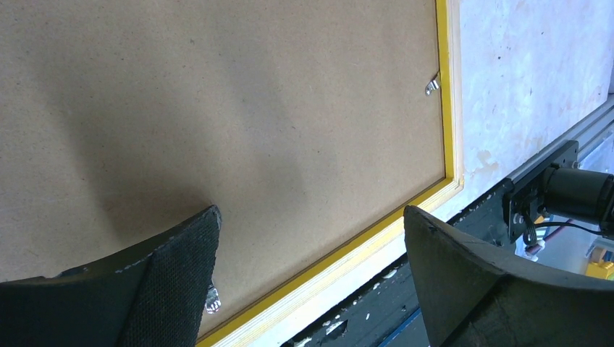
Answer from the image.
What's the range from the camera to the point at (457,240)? Roughly 3.9 inches
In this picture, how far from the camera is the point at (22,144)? Roughly 4.4 inches
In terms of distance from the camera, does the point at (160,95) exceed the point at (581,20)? No
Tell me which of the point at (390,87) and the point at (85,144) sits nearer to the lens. The point at (85,144)
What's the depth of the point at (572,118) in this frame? Roughly 17.5 inches
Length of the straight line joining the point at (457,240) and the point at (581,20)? Roughly 18.0 inches
